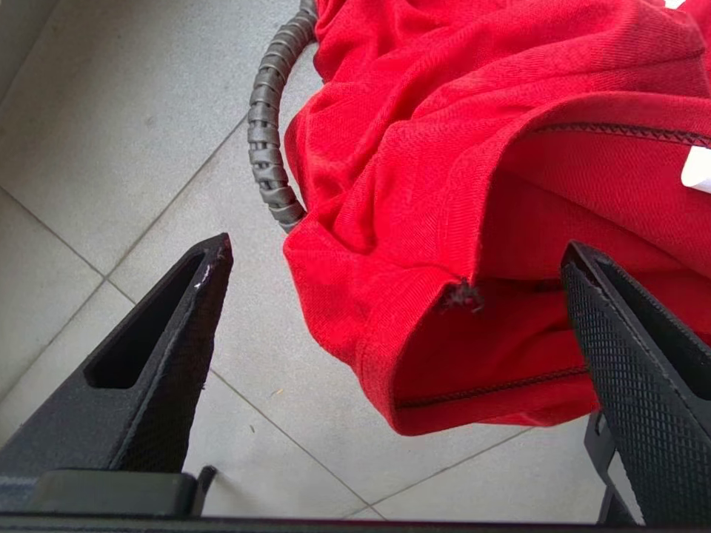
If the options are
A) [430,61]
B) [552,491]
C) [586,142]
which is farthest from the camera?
[552,491]

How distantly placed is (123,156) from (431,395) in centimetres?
59.8

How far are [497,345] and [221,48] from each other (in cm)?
50.9

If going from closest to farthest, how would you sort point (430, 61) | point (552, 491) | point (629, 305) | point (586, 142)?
point (629, 305) < point (586, 142) < point (430, 61) < point (552, 491)

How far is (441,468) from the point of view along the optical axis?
782 millimetres

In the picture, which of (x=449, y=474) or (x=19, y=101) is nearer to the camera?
(x=19, y=101)

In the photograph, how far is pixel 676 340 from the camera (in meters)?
0.087

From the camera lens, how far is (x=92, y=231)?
0.682 metres

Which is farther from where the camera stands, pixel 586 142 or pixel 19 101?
pixel 19 101

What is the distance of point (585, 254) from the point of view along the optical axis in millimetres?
111

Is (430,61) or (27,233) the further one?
(27,233)

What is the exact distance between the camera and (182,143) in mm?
600

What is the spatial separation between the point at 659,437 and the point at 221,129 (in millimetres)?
581

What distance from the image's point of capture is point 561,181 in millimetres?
132

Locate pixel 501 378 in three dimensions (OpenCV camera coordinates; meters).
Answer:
(0.048, 0.037, 0.159)

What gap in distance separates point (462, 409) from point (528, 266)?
4.9 centimetres

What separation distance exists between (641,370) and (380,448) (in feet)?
2.470

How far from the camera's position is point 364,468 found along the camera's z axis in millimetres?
812

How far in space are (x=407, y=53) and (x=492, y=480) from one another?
76.6cm

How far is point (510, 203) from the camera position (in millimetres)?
142

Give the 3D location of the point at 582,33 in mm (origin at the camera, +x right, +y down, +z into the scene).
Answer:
(62, -64, 133)

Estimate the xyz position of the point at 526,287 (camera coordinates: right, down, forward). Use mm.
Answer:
(56, 7, 160)

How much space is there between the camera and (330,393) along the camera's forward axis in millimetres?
748
